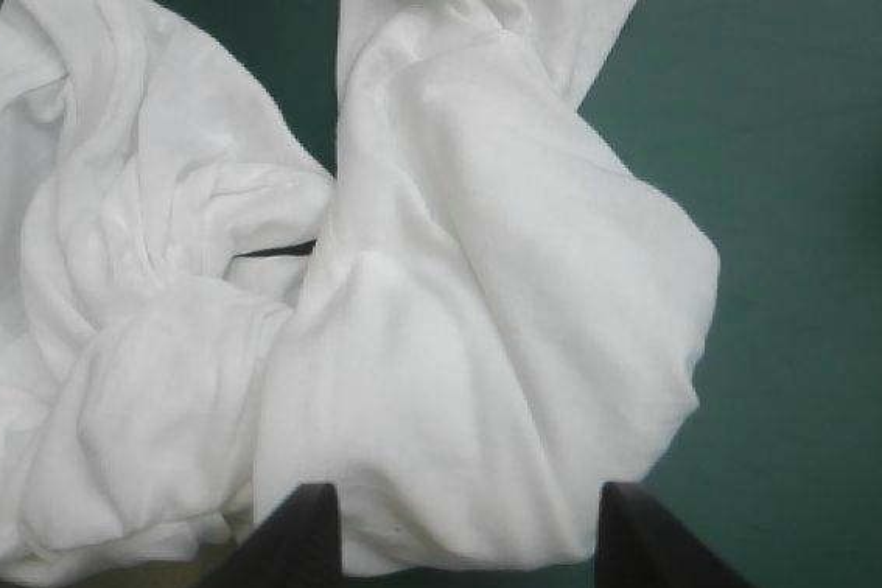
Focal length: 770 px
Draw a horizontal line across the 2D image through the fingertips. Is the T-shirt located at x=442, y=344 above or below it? above
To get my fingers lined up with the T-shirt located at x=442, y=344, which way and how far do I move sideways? left: 0.8 centimeters
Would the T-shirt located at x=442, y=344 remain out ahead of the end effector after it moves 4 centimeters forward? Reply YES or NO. YES
